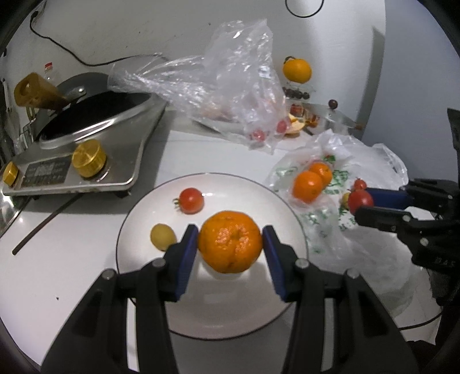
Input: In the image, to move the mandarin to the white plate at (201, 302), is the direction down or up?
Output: Down
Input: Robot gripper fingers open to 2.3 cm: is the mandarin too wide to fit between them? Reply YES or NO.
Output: YES
